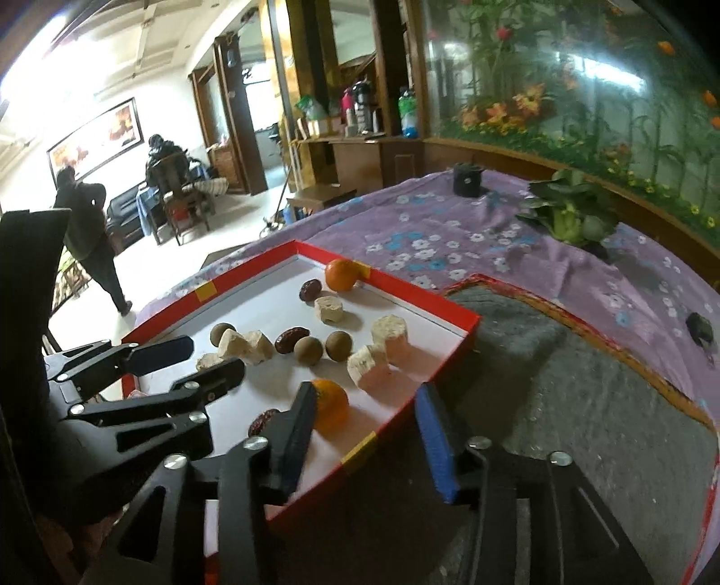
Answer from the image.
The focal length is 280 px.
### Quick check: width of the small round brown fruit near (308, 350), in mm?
23 millimetres.

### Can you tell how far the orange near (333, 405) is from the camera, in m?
0.158 metres.

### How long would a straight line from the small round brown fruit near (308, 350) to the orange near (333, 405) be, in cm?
5.9 centimetres.

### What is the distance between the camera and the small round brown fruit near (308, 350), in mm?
206 millimetres.

